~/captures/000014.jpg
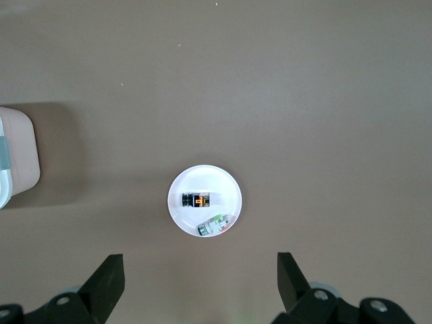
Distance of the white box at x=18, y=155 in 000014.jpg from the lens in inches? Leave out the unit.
22.1

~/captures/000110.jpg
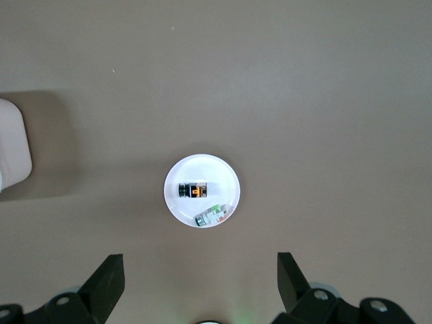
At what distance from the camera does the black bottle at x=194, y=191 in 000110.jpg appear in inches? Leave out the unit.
24.6

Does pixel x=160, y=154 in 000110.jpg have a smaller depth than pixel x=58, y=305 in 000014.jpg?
No

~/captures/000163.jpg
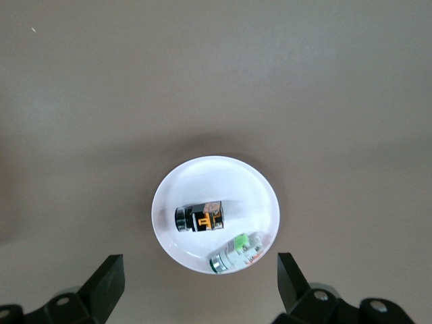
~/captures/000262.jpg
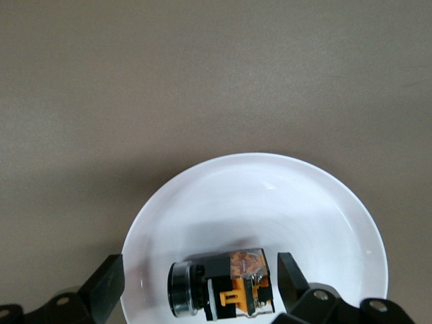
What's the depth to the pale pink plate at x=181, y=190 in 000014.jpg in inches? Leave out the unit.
26.0

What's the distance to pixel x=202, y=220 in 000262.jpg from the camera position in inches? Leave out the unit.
7.5

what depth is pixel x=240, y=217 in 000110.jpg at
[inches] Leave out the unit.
26.3

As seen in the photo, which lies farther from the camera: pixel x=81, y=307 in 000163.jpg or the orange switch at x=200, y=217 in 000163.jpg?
orange switch at x=200, y=217 in 000163.jpg

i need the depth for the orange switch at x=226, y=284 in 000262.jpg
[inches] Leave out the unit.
6.6

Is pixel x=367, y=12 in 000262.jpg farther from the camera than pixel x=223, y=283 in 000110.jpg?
No

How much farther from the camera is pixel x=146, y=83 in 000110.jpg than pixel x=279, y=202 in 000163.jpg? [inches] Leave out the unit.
8.5

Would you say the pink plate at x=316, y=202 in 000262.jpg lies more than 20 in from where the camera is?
No

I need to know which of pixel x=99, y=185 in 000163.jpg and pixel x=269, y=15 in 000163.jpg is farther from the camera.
pixel x=99, y=185 in 000163.jpg

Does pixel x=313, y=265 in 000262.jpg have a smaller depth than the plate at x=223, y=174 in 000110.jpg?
Yes

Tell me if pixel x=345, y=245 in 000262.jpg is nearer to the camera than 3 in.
No

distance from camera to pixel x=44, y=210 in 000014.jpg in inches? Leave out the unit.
26.3

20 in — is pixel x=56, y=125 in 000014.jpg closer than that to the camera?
No

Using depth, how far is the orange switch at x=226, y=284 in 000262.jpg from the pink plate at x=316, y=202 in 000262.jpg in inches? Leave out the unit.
3.3

